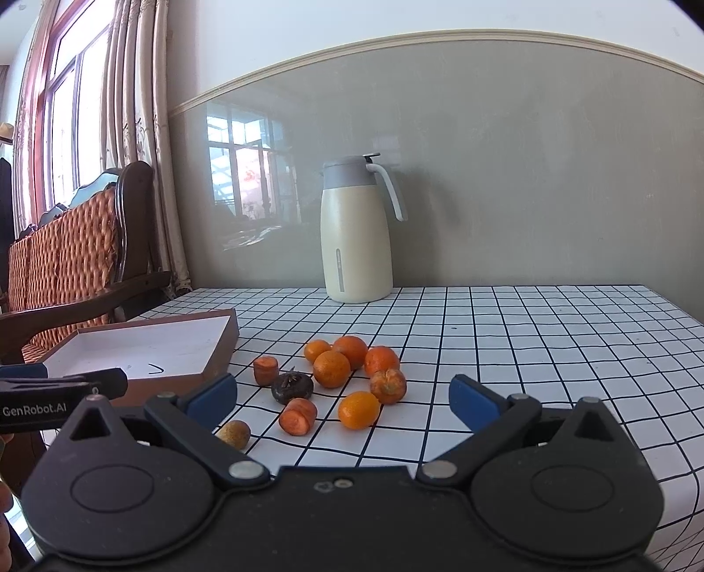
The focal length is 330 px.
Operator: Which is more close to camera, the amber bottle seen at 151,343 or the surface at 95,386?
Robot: I'd need a view that shows the amber bottle, and this one doesn't.
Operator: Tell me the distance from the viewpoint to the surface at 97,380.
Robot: I'd estimate 0.146 metres.
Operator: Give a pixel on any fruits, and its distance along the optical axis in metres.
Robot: 343,379, 0.338 metres
